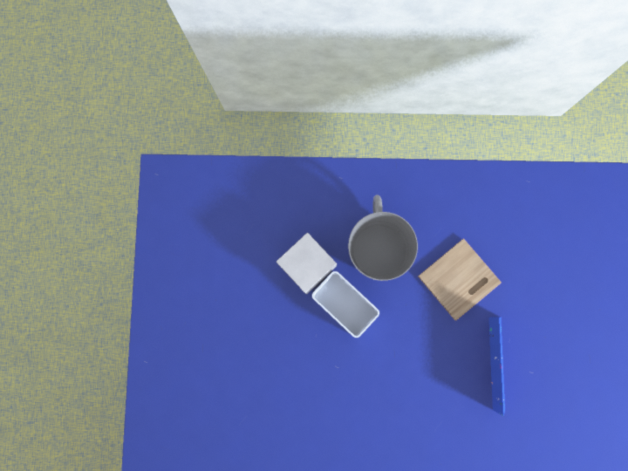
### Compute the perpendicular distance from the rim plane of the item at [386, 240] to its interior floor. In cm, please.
About 8 centimetres.

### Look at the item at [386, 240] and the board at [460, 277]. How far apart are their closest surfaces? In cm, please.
About 3 centimetres.

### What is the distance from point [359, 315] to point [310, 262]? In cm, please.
About 12 centimetres.

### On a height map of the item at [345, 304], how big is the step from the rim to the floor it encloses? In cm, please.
About 4 centimetres.

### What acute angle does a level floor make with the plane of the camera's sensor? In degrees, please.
About 7 deg.

